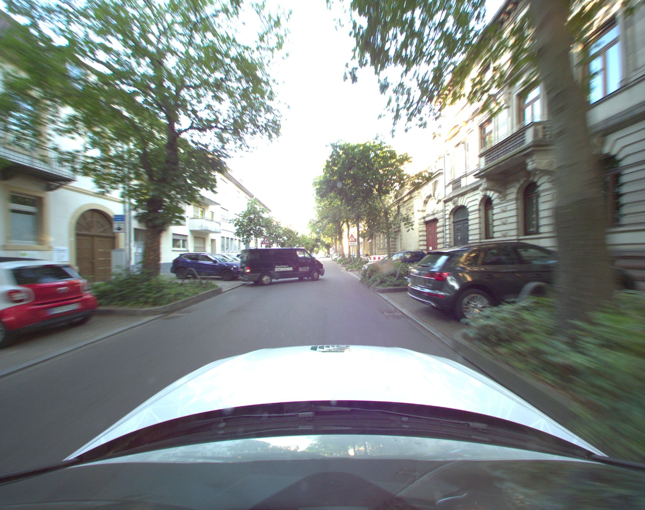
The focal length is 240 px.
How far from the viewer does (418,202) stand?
69.9ft

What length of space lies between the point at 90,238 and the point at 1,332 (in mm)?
9883

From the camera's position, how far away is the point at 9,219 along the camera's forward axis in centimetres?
860

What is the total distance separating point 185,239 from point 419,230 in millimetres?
19713

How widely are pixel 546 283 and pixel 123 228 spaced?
13.6m

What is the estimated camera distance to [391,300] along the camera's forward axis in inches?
309

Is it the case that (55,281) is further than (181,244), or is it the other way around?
(181,244)

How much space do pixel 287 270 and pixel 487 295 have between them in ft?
32.8

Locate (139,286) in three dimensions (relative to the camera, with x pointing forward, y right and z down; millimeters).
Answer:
(6968, -5407, 940)

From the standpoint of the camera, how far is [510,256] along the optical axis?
16.9 feet

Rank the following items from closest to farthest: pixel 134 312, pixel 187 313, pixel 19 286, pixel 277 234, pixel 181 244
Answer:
pixel 19 286, pixel 134 312, pixel 187 313, pixel 181 244, pixel 277 234

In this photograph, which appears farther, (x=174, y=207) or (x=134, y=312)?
(x=174, y=207)

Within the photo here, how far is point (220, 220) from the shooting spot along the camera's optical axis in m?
26.5

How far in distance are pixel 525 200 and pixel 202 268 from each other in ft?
54.9

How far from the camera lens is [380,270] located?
423 inches

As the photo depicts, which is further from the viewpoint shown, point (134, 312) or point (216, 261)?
point (216, 261)

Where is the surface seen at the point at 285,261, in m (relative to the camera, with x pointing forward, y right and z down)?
(13.25, -2.30, 0.45)

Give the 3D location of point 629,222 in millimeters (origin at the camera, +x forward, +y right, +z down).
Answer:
(6734, 8439, -864)

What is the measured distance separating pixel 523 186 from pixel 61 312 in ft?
50.9

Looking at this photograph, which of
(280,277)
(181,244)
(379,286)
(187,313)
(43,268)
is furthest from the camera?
(181,244)

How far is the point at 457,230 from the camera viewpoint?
16.0m

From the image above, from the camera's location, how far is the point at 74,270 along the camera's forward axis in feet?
17.7

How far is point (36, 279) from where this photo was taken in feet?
15.1
